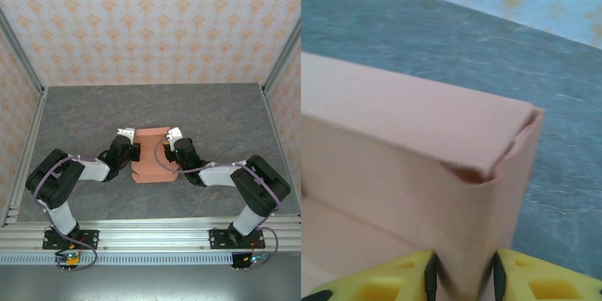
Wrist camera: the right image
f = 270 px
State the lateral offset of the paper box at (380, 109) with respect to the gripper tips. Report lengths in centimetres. 3.0 centimetres to the left.
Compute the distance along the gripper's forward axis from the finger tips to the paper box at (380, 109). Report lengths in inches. Roughly 0.9 inches.
